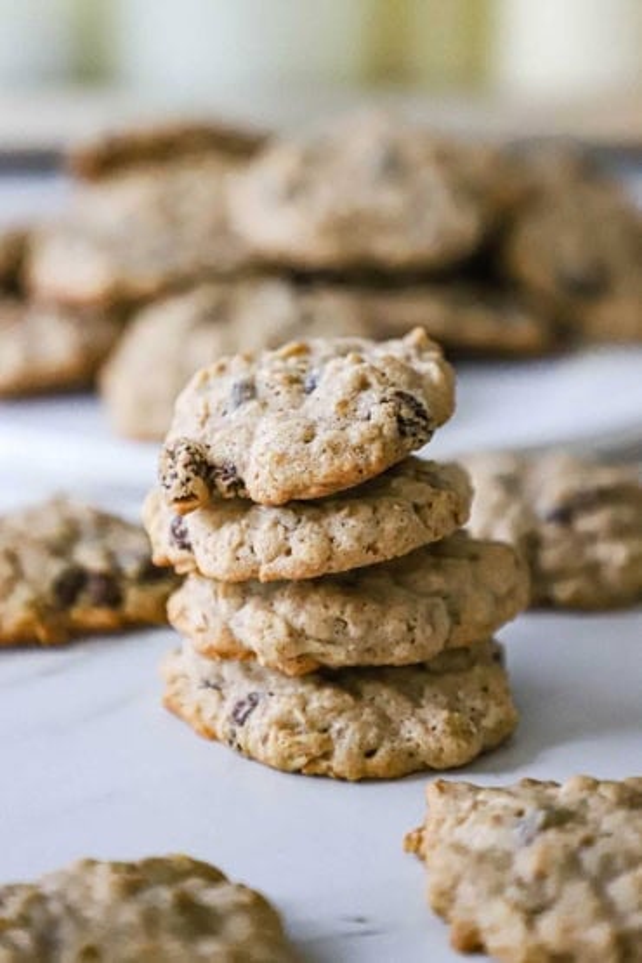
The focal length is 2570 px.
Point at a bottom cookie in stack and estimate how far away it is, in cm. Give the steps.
Pixel: (354, 661)
Edge pixels: (167, 682), (500, 648)
Apparent size = √((500 - 167)² + (682 - 648)²) = 335 px
True size ≈ 6.5 cm
Distance from the camera = focal length × true size / apparent size = 2570 × 6.5 / 335 = 49.9 cm
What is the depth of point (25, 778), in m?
0.496
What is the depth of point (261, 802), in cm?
48.7
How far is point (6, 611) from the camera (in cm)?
55.1
